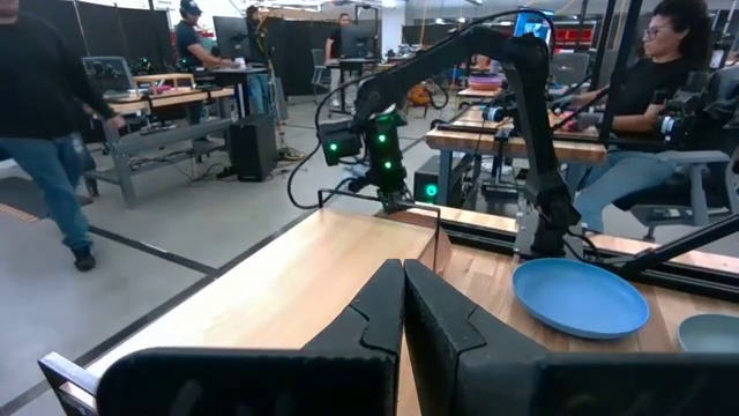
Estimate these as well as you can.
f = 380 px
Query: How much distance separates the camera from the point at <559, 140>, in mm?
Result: roughly 1619 millimeters
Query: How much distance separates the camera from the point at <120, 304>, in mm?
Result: roughly 1945 millimeters
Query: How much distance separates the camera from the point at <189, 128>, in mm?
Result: roughly 3402 millimeters
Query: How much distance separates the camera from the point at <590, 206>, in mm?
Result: roughly 1696 millimeters
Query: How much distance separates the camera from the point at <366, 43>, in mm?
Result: roughly 4917 millimeters
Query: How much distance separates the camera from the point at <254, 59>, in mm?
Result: roughly 4710 millimeters
